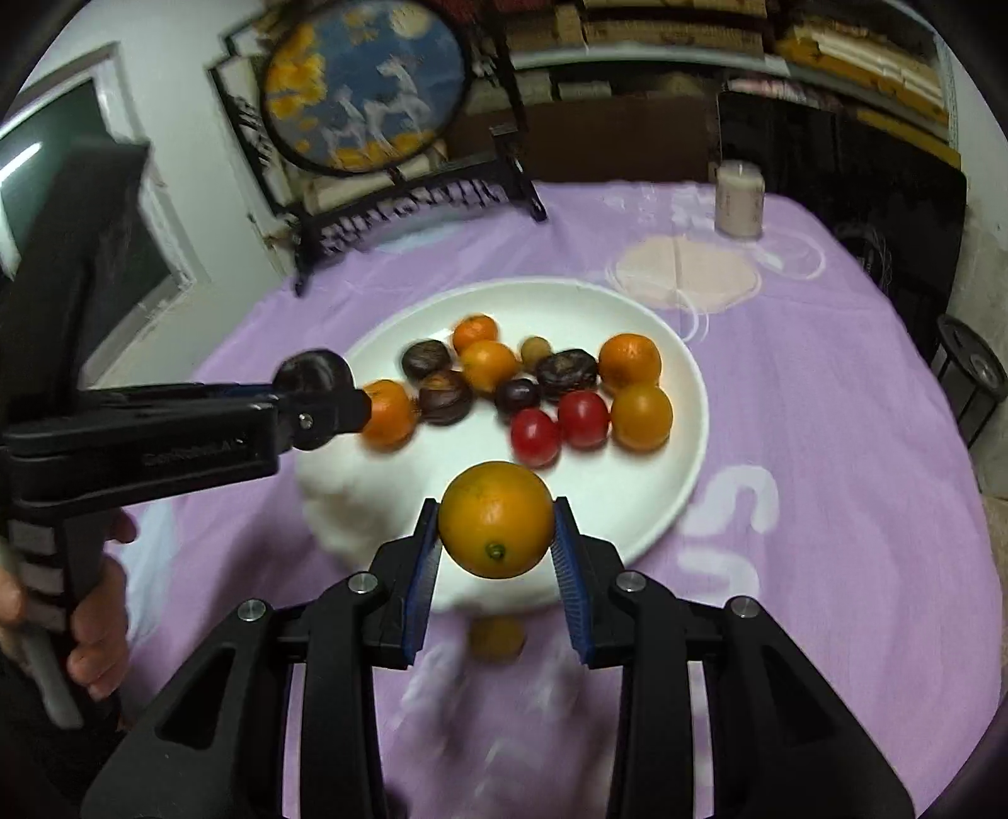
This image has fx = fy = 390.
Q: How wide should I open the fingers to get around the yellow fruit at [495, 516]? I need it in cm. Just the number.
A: 3
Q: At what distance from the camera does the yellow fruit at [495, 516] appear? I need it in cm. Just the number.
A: 10
